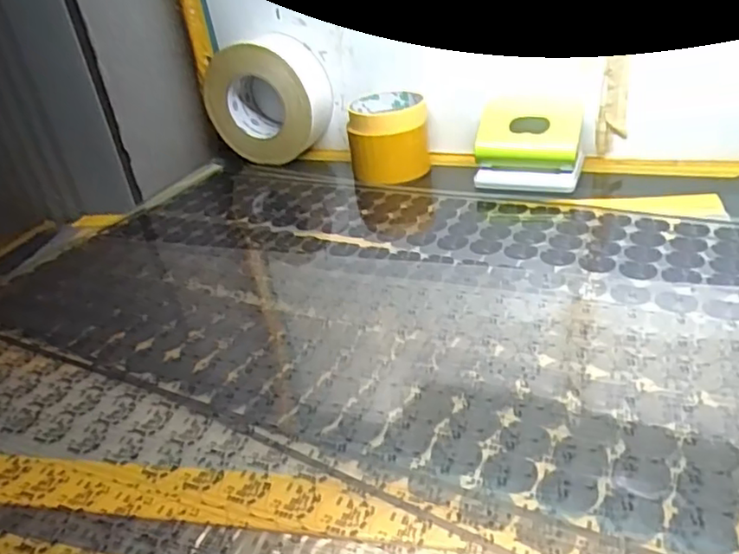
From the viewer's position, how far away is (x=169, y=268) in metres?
0.56

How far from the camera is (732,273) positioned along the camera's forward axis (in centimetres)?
44.9

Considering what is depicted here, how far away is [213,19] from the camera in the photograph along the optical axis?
752 millimetres

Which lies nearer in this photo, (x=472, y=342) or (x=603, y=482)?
(x=603, y=482)

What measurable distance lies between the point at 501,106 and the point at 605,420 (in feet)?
1.26

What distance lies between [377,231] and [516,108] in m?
0.20

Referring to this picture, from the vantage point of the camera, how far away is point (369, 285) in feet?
1.61

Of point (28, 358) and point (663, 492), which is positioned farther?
point (28, 358)

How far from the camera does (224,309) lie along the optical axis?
0.49 metres

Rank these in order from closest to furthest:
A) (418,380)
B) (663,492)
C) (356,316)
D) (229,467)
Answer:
(663,492)
(229,467)
(418,380)
(356,316)

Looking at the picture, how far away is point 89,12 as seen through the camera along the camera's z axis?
872 mm

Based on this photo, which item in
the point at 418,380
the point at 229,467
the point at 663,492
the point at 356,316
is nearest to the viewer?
the point at 663,492

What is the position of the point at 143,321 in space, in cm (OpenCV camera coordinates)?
(-17.8, 3.5, 48.8)

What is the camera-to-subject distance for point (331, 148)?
0.78 meters

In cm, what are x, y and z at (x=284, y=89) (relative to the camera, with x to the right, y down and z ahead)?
(-9.6, -21.1, 70.0)

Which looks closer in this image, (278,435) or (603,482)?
(603,482)

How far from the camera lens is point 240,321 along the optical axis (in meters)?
0.47

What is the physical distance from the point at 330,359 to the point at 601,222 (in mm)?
276

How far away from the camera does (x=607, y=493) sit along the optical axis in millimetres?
303

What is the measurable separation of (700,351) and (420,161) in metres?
0.37

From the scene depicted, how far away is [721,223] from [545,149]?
0.17 meters

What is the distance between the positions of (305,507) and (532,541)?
0.11 m

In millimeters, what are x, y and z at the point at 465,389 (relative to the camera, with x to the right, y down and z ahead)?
(58, 68, 376)
